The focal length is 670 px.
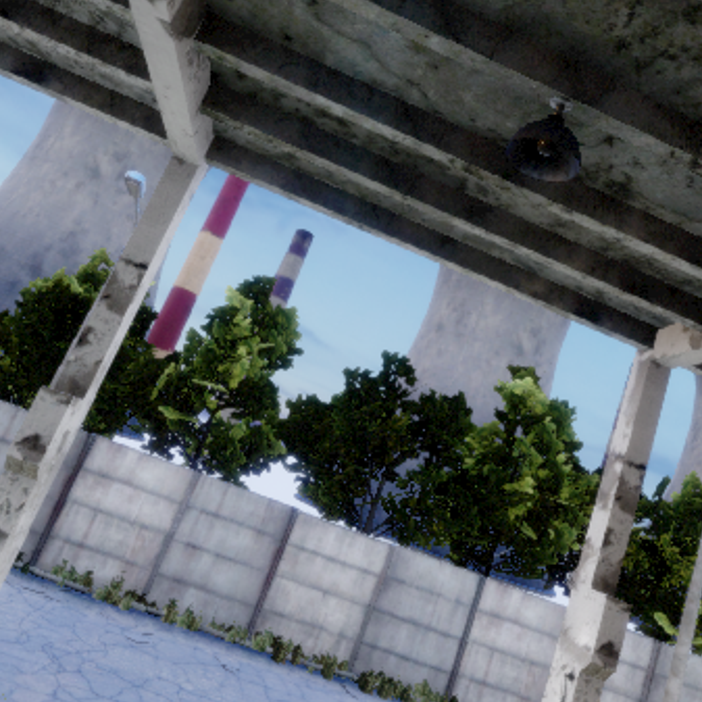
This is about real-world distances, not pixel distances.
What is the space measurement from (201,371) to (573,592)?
17.0 metres

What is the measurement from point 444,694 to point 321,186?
1742cm

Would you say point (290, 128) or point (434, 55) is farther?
point (290, 128)

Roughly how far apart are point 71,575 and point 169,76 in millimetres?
16631

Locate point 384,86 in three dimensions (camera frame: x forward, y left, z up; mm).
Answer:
(5507, -301, 2263)

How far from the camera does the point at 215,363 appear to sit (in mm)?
21347

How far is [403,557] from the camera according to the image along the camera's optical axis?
20295 millimetres

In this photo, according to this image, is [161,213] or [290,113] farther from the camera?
[161,213]

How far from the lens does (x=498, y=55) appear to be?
4.36m

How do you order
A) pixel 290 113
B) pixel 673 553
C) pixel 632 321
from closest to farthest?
pixel 290 113 < pixel 632 321 < pixel 673 553

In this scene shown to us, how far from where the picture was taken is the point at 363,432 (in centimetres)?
2234

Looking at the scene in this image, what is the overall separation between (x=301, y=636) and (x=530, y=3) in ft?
61.5

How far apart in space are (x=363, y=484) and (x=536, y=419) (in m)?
7.11

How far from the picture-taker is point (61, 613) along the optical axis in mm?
16484

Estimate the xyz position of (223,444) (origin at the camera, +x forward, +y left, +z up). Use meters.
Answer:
(23.17, 4.15, -3.04)

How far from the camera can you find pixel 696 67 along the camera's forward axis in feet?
13.4

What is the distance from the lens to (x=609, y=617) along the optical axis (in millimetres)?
6950

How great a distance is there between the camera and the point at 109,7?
5438 millimetres

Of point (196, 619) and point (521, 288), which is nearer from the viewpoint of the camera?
point (521, 288)

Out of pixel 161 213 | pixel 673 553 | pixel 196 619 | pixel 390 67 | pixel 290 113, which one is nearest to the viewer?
pixel 390 67

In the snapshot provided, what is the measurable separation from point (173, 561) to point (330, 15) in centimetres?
1736

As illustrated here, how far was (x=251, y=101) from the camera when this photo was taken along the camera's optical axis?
6439 mm

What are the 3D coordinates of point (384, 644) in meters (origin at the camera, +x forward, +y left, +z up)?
(19.92, -1.08, -8.39)
